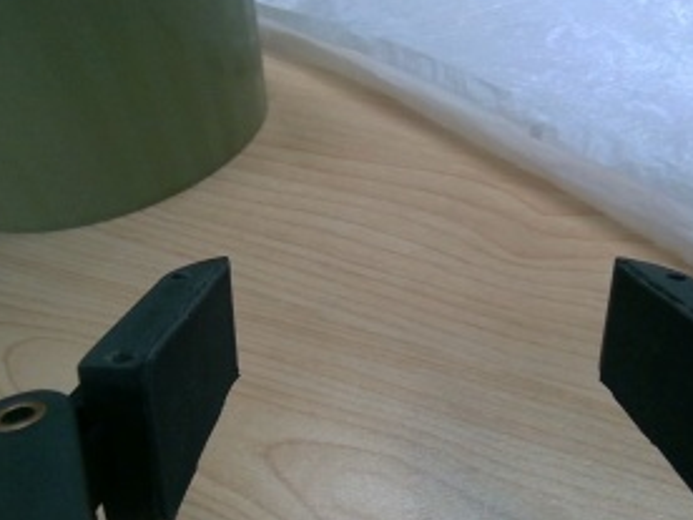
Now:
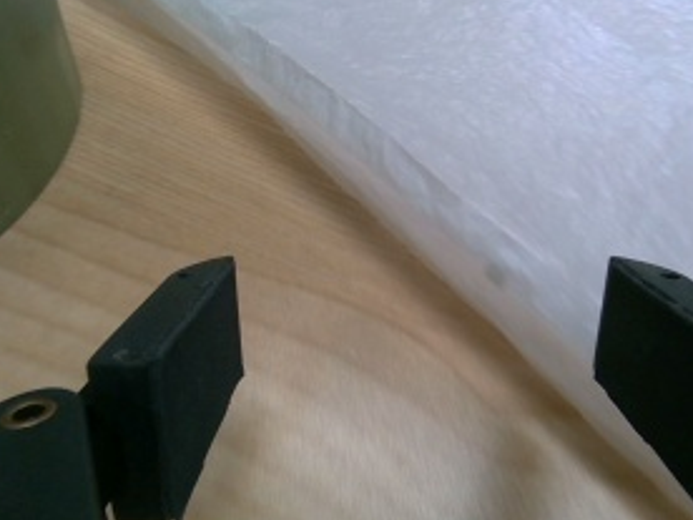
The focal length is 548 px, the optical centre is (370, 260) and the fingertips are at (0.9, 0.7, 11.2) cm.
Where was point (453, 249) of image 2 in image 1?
[512, 129]
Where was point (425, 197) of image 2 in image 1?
[492, 100]
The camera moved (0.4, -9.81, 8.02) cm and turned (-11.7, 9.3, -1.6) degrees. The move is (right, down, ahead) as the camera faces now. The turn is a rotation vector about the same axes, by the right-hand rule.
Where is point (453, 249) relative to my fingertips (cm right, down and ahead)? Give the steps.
Same point in image 1: (512, 129)
Lens distortion: small
With the camera's turn undone = (512, 129) rotated by (11.7, -9.3, 1.6) degrees = (432, 12)
Shift in y = 12 - 249 = -237 px
Pixels from centre = 12 - 260 = -248 px
Depth = (focal length * move down - pixels from centre * move ahead) / shift = (548 * (-9.81) - (-248) * 8.02) / (-237) = (-5375.88 - (-1988.96)) / (-237) = -3386.92 / (-237) = 14.3 cm
Right of the camera = (x - centre x) * depth / focal length = (453 - 370) * 14.3 / 548 = 2.2 cm
Down from the camera = (y - centre y) * depth / focal length = (249 - 260) * 14.3 / 548 = -0.3 cm
From the fingertips = (right, down, depth) - fingertips = (2.2, -0.3, 14.3) - (0.9, 0.7, 11.2) = (1.3, -1.0, 3.1) cm
Is that point where the fingertips would close? no
